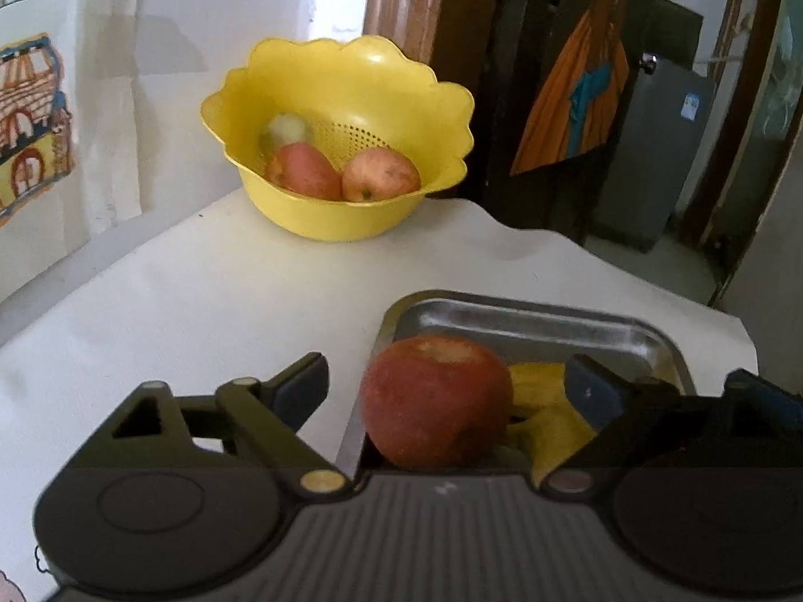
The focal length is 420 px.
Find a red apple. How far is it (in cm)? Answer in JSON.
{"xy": [435, 394], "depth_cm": 15.6}
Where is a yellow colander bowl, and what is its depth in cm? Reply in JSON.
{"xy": [362, 94], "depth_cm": 38.5}
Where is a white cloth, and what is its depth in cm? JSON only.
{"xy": [222, 297], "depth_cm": 25.5}
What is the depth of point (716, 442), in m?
0.061
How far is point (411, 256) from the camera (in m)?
0.339
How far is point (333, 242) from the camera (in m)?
0.333
